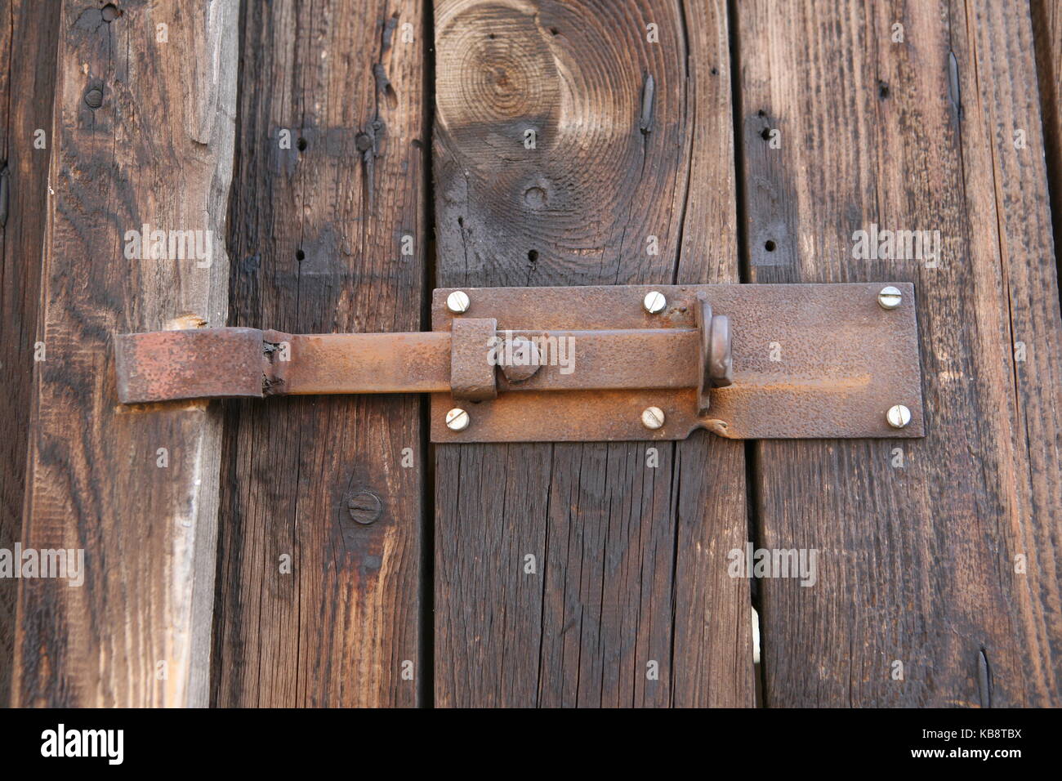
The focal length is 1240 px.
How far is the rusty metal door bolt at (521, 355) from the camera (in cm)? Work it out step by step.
Endpoints: (115, 370), (917, 360)
Actual size ≈ 32.7 cm
Size in the image = √((917 − 115)² + (370 − 360)²) = 802 px
Depth = focal length × actual size / size in the image = 1240 × 32.7 / 802 = 50.6 cm
